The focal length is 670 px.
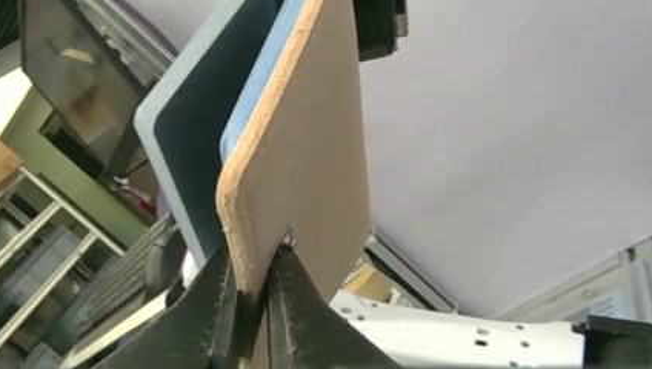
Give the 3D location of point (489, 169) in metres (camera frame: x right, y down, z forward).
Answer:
(0.181, -0.016, 0.762)

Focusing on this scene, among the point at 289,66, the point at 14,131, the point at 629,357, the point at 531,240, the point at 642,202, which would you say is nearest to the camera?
the point at 289,66

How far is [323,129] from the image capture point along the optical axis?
147 mm

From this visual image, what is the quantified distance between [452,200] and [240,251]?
27.46 inches

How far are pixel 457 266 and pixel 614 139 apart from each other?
0.245 m

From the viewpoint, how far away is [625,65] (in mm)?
662

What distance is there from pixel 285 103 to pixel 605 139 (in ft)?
2.143

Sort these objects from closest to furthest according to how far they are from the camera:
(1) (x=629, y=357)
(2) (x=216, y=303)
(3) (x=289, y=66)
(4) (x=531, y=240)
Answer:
(2) (x=216, y=303), (3) (x=289, y=66), (1) (x=629, y=357), (4) (x=531, y=240)

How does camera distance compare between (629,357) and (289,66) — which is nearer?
(289,66)

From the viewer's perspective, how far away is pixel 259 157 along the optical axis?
0.118 metres

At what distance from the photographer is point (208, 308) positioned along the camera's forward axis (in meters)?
0.103

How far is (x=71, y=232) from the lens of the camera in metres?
4.163

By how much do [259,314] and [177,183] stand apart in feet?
0.105

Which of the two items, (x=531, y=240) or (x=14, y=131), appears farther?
(x=14, y=131)

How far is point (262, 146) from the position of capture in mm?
118

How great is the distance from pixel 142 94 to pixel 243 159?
1.791 feet

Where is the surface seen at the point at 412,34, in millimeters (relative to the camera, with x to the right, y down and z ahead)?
(88, -155, 698)

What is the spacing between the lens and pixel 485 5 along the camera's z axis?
26.11 inches

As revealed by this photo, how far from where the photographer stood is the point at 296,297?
0.356ft

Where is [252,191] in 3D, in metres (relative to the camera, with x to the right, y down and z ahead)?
(-0.013, 0.001, 0.118)

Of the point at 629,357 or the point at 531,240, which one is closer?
the point at 629,357

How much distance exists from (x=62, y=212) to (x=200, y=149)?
14.252 ft

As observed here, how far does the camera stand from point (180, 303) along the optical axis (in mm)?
104
